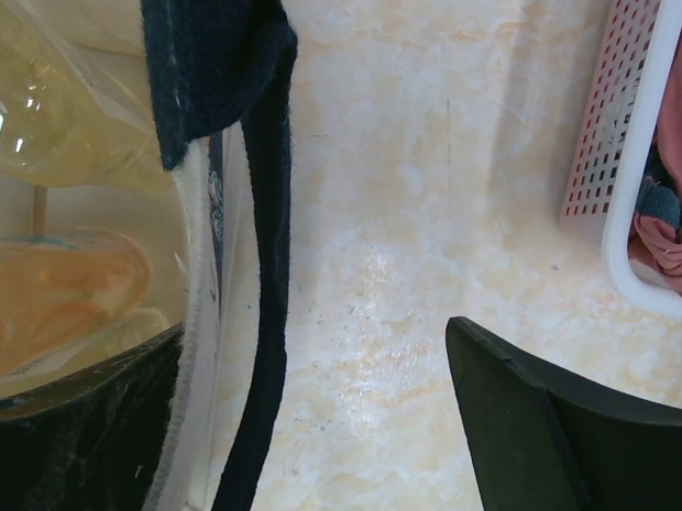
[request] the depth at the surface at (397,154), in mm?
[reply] around 312 millimetres
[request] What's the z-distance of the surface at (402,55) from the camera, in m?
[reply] around 0.305 metres
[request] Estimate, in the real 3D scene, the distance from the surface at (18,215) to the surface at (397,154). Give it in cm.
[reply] around 25.9 centimetres
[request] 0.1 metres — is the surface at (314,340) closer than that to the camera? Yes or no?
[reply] no
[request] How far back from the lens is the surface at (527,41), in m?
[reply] around 0.316 metres
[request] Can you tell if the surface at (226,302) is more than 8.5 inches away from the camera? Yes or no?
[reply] yes
